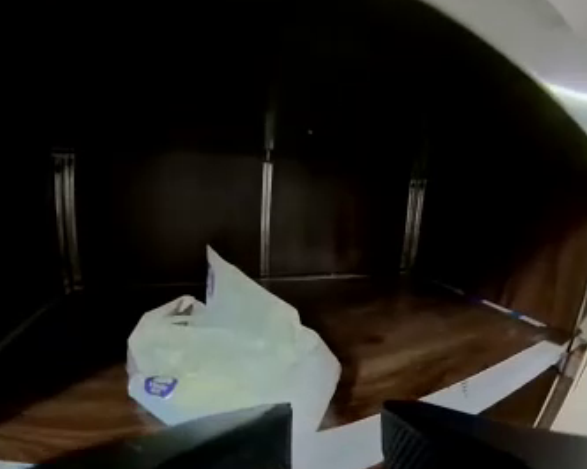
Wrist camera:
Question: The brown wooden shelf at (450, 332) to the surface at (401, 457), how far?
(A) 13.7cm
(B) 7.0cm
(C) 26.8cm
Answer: (C)

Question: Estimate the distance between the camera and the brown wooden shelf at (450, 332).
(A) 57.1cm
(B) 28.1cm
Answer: (B)

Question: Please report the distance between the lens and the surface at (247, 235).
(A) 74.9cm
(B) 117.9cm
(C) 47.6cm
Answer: (C)

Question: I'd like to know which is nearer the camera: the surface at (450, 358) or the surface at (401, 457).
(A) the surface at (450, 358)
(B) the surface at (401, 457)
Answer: (B)

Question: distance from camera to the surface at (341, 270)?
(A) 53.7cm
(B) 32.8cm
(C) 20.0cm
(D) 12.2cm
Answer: (A)

